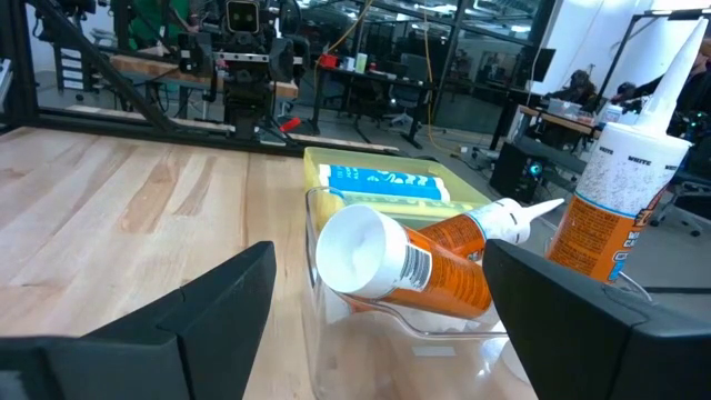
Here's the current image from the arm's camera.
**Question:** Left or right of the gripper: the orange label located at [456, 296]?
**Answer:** right

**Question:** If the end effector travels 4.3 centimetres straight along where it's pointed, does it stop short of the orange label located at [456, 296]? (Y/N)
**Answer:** Y

